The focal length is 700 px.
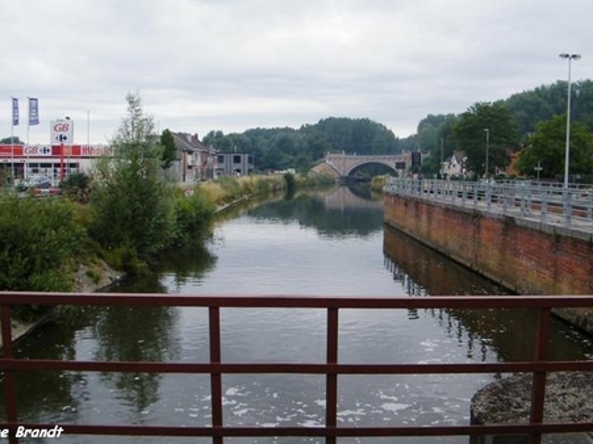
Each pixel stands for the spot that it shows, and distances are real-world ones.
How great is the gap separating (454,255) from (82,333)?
62.9ft

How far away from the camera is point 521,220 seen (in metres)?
22.6

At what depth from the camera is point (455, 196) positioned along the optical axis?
3398cm

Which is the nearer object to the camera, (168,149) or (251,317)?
(251,317)

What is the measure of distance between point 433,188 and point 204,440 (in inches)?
1317

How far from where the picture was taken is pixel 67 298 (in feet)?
12.6

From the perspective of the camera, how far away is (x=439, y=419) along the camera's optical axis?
1060cm

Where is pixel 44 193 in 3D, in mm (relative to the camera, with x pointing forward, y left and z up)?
(22947, 8105, 909)

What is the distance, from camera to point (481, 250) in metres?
27.1

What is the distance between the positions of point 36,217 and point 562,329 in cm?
1355

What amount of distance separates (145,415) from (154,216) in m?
17.5

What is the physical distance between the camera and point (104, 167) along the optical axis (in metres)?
28.3

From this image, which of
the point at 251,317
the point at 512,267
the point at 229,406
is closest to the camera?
the point at 229,406

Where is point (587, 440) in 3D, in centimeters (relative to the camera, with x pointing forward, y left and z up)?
(564, -238, -180)

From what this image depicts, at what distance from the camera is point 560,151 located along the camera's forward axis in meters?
57.5

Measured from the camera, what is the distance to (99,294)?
3985mm

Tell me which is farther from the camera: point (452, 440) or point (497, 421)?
point (452, 440)

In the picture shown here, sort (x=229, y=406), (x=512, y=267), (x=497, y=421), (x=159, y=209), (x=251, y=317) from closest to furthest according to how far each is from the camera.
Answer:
(x=497, y=421)
(x=229, y=406)
(x=251, y=317)
(x=512, y=267)
(x=159, y=209)

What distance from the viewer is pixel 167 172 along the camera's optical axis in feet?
103

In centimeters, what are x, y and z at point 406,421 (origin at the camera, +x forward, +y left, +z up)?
(1049, -166, -300)

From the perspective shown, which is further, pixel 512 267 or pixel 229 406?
pixel 512 267

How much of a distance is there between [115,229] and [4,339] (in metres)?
23.8

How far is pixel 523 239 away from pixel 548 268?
241cm
